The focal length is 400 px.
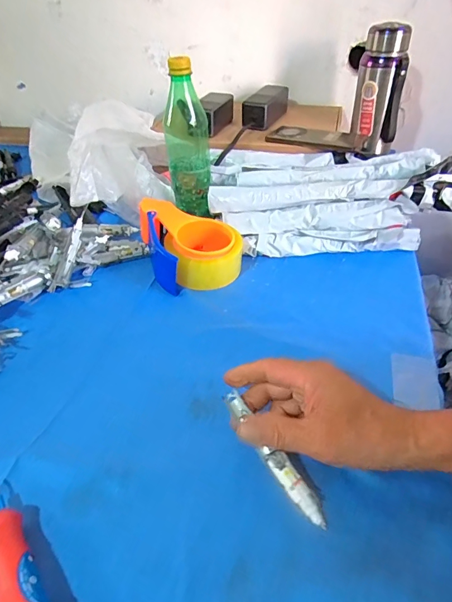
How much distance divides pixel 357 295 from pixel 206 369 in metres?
0.220

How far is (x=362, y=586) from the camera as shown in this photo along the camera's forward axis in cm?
27.1

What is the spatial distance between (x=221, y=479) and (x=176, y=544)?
2.25 inches

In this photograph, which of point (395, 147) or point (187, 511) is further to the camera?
point (395, 147)

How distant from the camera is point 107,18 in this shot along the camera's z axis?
2.873ft

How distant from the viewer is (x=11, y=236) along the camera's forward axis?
22.67 inches

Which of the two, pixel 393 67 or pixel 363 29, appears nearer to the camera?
pixel 393 67

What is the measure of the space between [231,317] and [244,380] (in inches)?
5.03

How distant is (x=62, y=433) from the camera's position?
0.370 m

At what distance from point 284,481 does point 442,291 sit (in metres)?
0.839

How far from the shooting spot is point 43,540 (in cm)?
30.2

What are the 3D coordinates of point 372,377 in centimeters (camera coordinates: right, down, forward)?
(14.5, 7.6, 39.7)

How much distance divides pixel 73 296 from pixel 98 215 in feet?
0.711

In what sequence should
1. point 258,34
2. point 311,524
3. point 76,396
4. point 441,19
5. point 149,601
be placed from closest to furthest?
point 149,601, point 311,524, point 76,396, point 441,19, point 258,34

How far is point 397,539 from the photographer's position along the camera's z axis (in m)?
0.292

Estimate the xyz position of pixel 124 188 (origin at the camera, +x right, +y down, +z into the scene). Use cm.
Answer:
(-16.4, -18.2, 64.9)

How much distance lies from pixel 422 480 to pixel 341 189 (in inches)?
15.23

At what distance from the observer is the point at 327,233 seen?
0.567 m

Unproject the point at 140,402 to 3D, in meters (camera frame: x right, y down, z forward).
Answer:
(-0.084, 0.101, 0.399)

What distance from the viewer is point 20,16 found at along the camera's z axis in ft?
2.978

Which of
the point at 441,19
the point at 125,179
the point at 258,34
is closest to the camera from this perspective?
the point at 125,179

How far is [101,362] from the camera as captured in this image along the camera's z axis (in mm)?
439

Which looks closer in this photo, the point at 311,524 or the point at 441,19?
the point at 311,524
